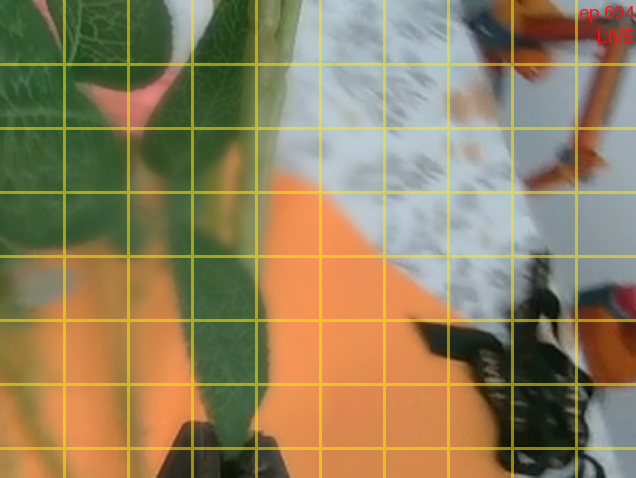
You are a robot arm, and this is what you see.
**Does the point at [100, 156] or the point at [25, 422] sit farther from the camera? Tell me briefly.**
The point at [25, 422] is the more distant one.

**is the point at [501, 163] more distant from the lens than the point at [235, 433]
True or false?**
True.

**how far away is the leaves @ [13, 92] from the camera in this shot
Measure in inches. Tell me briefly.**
Close to 4.3 inches.

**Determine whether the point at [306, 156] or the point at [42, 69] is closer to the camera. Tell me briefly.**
Pretty sure it's the point at [42, 69].

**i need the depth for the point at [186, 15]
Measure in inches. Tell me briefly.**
I'd say 20.4 inches.

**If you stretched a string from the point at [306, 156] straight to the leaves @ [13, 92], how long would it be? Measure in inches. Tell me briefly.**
The distance is about 17.6 inches.

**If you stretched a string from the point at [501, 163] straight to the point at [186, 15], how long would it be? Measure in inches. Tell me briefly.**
They're about 11.7 inches apart.

